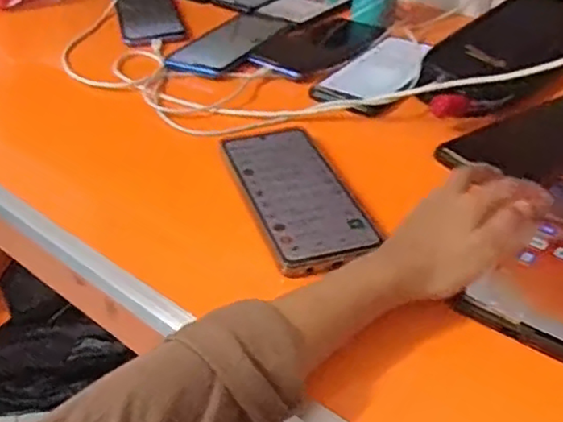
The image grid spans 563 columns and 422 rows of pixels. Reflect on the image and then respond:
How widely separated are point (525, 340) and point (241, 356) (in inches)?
7.14

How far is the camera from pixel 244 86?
0.646m

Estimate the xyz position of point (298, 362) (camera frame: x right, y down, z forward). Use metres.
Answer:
(0.008, 0.079, 0.323)

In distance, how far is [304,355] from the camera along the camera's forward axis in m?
0.326

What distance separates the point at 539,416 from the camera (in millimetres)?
354

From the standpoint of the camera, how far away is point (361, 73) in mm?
675

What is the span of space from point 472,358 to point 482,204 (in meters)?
0.097

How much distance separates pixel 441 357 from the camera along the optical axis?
0.372m

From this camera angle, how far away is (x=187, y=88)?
2.144ft

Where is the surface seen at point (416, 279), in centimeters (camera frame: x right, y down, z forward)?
(7.7, 4.1, 36.9)

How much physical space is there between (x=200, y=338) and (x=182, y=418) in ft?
0.142

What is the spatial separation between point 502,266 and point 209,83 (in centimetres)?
36.7

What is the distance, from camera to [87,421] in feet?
0.868

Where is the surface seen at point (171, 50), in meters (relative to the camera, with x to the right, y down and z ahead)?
(-0.128, -0.182, 0.726)

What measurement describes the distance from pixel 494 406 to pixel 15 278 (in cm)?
118.0

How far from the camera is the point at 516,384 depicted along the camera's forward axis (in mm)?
367

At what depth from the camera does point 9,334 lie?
1.148m
